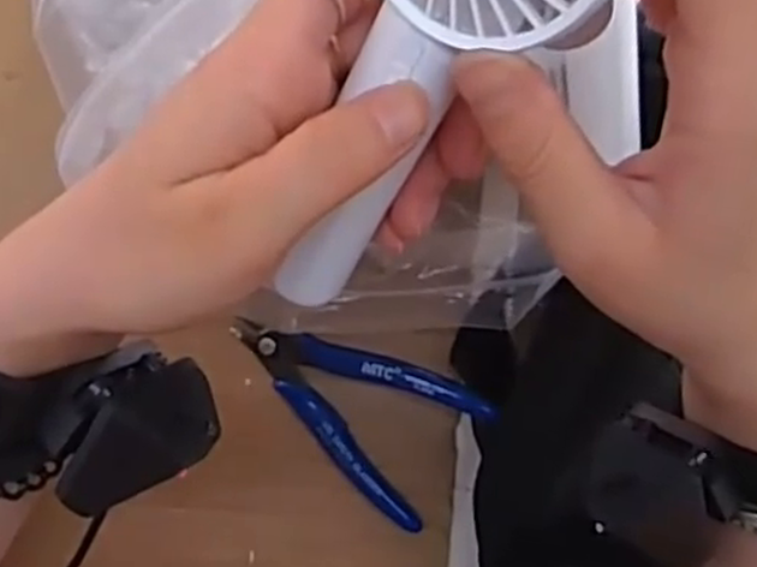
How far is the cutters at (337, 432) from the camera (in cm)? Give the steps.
Opposite edges: (239, 322), (418, 532)
Physical size ≈ 12.2 cm
Size in pixels = sqrt((418 - 239)^2 + (532 - 322)^2) = 276 px
Focal length ≈ 940 px
Distance = focal length * physical size / size in pixels = 940 * 12.2 / 276 = 41.6 cm
